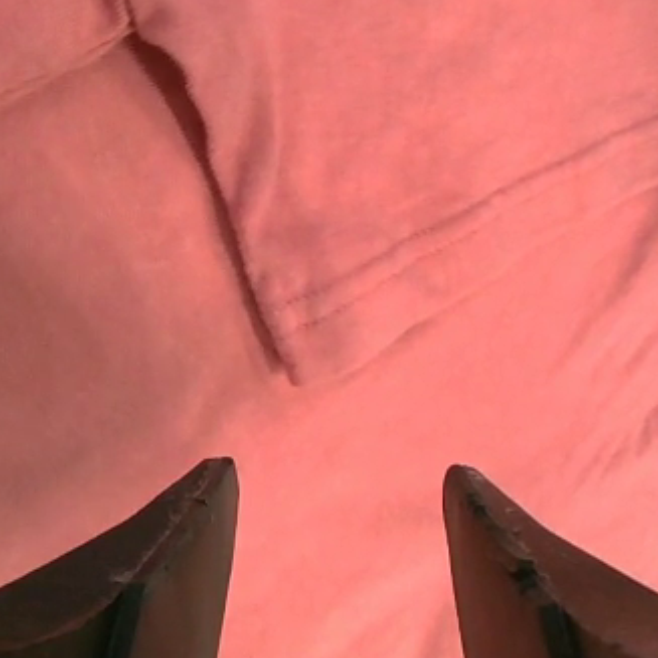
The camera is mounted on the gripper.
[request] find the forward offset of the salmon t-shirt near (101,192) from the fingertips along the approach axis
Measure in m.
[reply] 0.039m
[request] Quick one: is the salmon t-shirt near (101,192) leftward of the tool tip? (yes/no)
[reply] yes
